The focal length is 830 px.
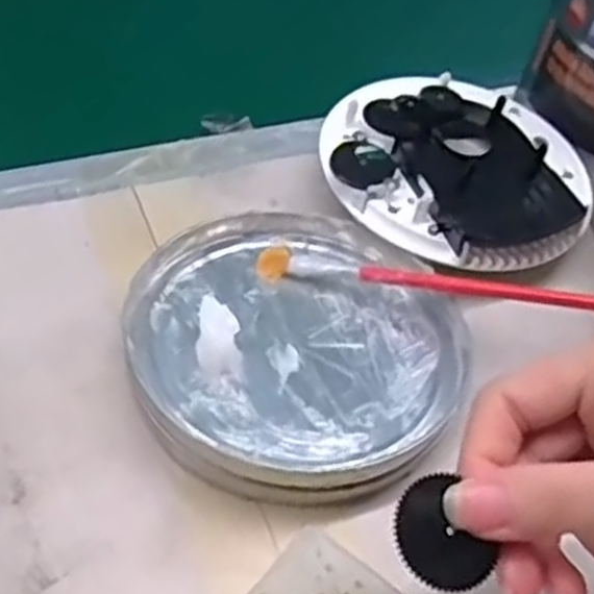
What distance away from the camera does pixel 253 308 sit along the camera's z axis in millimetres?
335

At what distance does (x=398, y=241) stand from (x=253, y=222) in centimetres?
6.3

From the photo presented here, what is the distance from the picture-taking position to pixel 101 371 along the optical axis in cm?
32.1

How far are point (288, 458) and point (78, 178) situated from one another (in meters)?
0.18

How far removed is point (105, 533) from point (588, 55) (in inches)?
12.03

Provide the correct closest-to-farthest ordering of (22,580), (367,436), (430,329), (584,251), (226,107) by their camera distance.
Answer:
(22,580) → (367,436) → (430,329) → (584,251) → (226,107)

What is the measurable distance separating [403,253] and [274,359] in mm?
78

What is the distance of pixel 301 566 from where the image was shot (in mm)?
248

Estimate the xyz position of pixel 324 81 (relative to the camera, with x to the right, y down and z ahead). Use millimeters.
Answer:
(24, -183, 704)

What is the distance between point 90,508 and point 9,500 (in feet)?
0.09

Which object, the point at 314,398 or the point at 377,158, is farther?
the point at 377,158

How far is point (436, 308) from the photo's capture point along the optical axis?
34.7cm

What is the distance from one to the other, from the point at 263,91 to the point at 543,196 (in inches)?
16.14

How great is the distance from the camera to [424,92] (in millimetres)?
391

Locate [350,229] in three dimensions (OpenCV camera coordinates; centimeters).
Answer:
(2.3, -2.9, 36.3)

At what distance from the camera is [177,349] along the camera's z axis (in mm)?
316

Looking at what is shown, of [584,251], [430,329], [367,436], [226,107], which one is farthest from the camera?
[226,107]

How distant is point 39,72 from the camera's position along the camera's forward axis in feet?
2.56

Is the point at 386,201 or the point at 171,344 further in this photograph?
the point at 386,201

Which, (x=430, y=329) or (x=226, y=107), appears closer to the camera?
(x=430, y=329)

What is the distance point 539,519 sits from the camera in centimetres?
19.7

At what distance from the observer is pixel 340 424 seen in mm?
301

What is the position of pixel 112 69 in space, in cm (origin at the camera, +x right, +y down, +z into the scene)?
(-17.4, -21.4, 77.2)
